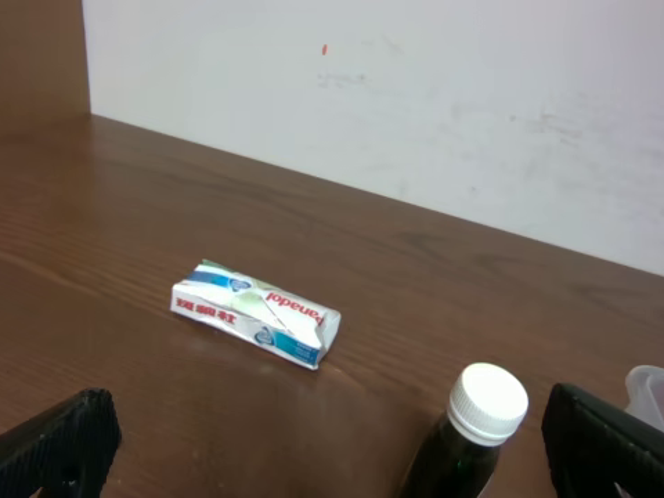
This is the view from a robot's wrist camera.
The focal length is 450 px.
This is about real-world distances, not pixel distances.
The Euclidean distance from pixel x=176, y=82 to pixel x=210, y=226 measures 264 millimetres.
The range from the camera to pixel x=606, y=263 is 573 millimetres.
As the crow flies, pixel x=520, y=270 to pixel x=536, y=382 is 181 millimetres.
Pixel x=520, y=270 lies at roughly 518 millimetres from the camera.
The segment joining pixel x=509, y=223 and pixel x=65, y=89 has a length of 636 millimetres.
